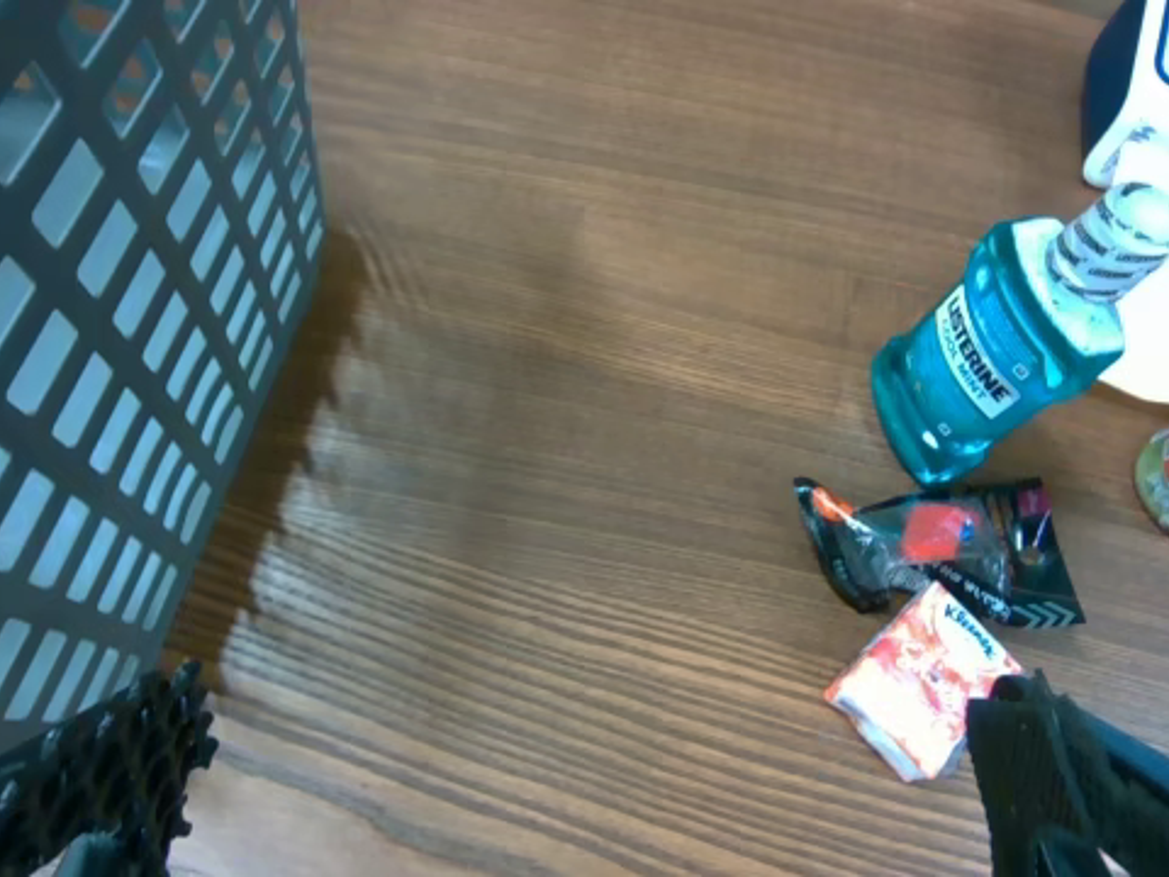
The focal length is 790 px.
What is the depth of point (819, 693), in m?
0.368
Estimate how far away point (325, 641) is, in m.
0.361
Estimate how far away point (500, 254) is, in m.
0.450
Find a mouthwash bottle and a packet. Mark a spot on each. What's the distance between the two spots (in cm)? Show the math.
Mouthwash bottle: at (1014, 344), depth ≈ 31.7 cm
Packet: at (933, 661), depth ≈ 34.6 cm
Difference in the image plane ≈ 13.7 cm
Depth difference = 34.6 - 31.7 = 2.9 cm
Total distance = √(difference in the image plane² + depth difference²) = √(13.7² + 2.9²) = 14.0 cm
